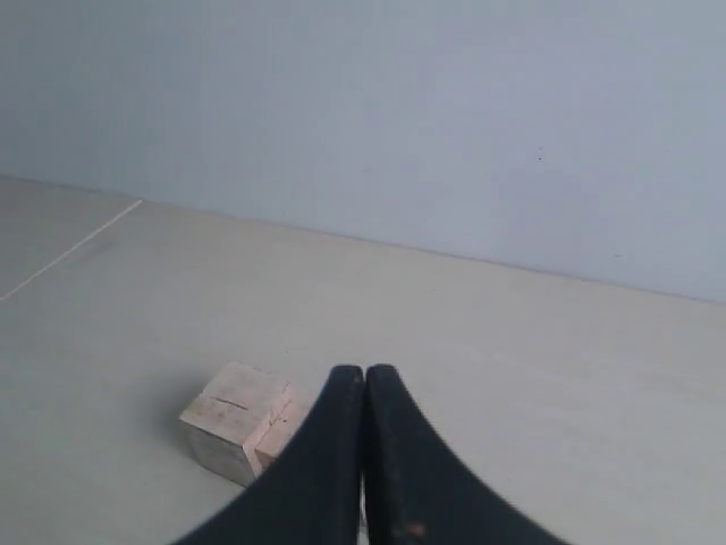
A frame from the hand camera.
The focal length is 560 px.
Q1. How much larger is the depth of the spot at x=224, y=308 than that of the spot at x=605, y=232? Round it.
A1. The distance from the camera to the spot at x=224, y=308 minus the distance to the spot at x=605, y=232 comes out to 0.12 meters.

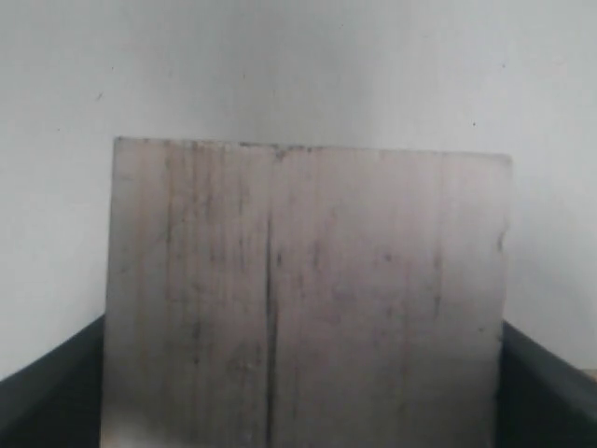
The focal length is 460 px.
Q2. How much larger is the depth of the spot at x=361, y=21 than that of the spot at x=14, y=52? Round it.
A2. The distance from the camera to the spot at x=361, y=21 minus the distance to the spot at x=14, y=52 comes out to 0.04 meters.

